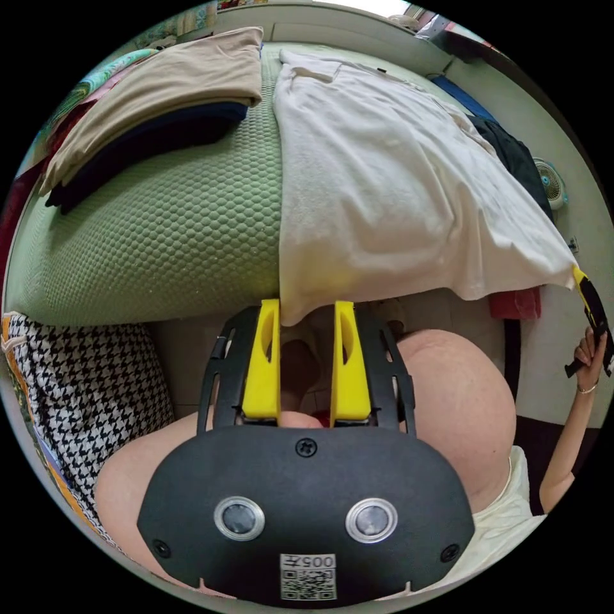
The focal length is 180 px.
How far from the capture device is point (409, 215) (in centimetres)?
14.7

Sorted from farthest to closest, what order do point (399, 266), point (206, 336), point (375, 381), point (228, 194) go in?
point (206, 336), point (399, 266), point (228, 194), point (375, 381)

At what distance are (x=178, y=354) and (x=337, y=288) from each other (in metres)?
0.691

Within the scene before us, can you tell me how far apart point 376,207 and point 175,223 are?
0.178 m

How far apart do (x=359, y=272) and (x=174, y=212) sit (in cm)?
18.1

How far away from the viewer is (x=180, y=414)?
54.9 cm

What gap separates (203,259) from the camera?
136 mm

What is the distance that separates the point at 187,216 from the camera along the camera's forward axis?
119 millimetres

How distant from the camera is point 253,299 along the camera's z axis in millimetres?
178

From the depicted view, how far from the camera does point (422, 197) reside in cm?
14.3

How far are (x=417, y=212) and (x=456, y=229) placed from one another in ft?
0.207

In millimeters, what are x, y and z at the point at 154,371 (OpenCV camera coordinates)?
(-511, 191, 437)

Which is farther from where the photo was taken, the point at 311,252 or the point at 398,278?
the point at 398,278

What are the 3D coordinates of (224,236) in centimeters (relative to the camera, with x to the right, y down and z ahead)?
(-7.2, -6.3, 13.2)

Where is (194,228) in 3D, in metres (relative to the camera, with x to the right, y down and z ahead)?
(-0.097, -0.071, 0.123)

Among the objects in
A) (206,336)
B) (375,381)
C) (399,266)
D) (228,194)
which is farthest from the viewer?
(206,336)

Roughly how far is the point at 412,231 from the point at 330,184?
0.093 m

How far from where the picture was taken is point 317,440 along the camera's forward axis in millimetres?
48

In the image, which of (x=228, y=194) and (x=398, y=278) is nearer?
(x=228, y=194)

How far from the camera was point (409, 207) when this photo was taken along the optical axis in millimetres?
144

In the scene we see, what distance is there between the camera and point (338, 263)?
163 mm

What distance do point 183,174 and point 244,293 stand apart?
0.135 metres

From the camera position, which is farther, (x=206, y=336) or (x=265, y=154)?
(x=206, y=336)
